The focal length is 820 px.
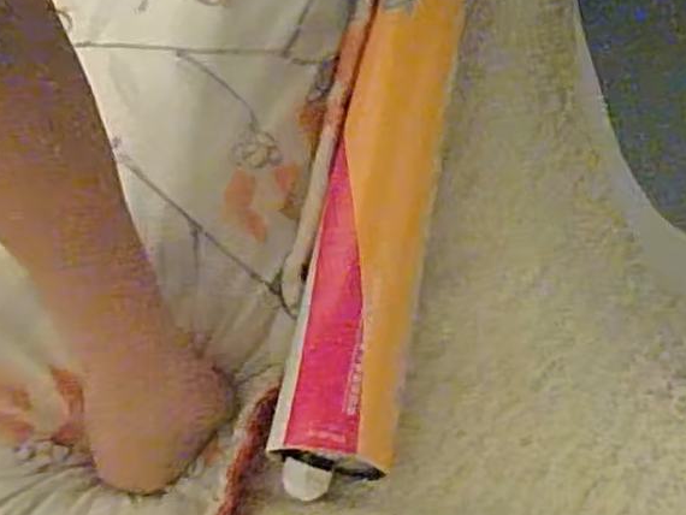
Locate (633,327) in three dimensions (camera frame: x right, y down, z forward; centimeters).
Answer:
(17.7, 4.3, 48.7)

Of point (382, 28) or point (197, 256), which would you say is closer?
point (197, 256)

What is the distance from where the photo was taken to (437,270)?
1.670 feet

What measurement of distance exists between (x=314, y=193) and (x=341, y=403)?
5.93 inches

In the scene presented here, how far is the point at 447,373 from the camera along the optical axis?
18.80 inches

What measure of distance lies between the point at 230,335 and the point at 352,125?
0.154m

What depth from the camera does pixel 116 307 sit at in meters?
0.500

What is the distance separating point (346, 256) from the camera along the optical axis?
0.468 m

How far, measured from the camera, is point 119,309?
0.499 meters

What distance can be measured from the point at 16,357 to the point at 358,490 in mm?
206

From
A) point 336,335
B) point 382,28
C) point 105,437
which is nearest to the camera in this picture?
point 336,335

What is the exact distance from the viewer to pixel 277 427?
0.436 meters

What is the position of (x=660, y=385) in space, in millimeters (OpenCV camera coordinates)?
(184, 74, 465)

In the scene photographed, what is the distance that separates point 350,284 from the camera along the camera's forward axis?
455mm

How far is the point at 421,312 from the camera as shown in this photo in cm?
49.3

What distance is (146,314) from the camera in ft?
1.636

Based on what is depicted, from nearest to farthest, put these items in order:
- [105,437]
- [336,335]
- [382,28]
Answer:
[336,335]
[105,437]
[382,28]

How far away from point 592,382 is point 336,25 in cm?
28.4

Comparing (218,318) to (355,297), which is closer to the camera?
(355,297)

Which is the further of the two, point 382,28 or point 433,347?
point 382,28

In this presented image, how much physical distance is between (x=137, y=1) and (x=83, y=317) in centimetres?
19.8

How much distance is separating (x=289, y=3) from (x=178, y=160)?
13.2 centimetres

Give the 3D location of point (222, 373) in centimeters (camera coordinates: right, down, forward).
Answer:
(-7.1, 6.8, 50.0)
